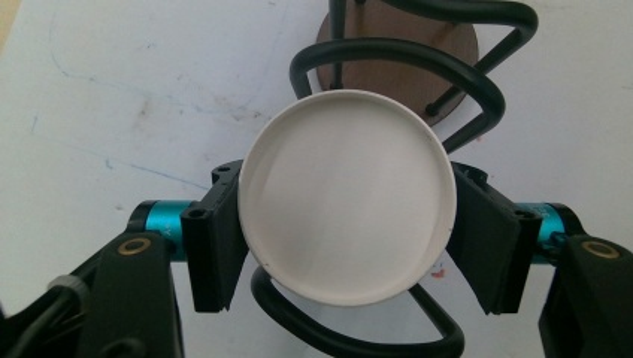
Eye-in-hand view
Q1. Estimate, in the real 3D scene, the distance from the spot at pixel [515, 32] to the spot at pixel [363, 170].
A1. ~3.3 inches

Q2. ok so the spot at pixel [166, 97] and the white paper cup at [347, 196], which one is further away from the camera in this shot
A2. the spot at pixel [166, 97]

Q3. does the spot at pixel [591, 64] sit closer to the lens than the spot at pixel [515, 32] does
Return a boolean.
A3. false

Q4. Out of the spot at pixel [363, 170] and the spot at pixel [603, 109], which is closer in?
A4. the spot at pixel [363, 170]

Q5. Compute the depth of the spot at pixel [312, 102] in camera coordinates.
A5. ~2.8 inches

